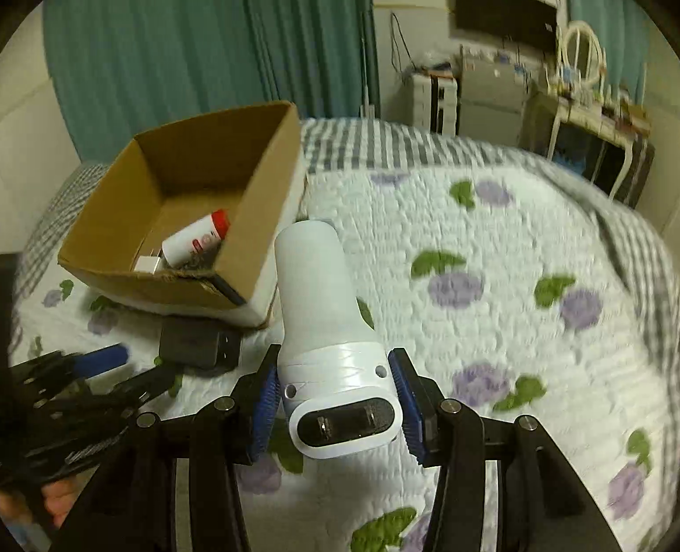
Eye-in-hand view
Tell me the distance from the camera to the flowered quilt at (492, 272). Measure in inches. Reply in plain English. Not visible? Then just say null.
The camera is separated from the flowered quilt at (492, 272) by 8.2 in.
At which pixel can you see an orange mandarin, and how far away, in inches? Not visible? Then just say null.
null
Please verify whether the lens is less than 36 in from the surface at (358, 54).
no
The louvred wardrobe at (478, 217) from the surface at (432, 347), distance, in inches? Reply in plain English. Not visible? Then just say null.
null
